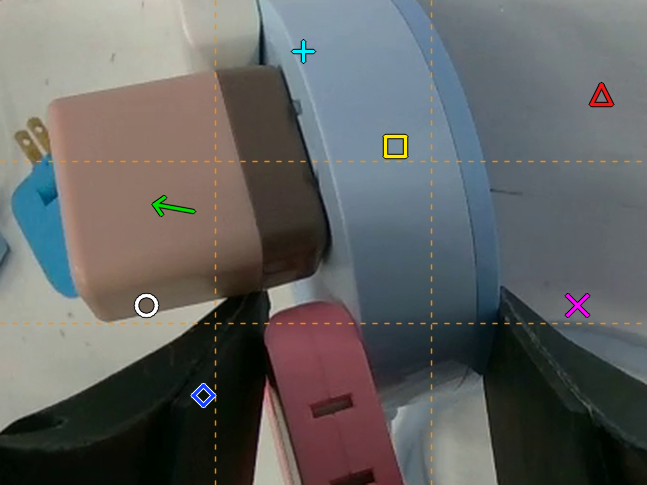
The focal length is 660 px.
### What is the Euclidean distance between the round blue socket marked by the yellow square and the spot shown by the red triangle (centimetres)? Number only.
7.4

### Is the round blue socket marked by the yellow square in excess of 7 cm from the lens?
Yes.

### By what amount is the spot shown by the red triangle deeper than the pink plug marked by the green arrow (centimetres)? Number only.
3.7

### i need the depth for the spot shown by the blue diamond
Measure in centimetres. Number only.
8.9

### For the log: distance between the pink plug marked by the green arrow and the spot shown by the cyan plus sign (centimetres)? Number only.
4.0

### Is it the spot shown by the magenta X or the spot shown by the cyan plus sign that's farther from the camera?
spot shown by the magenta X

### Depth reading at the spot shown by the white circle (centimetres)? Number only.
12.8

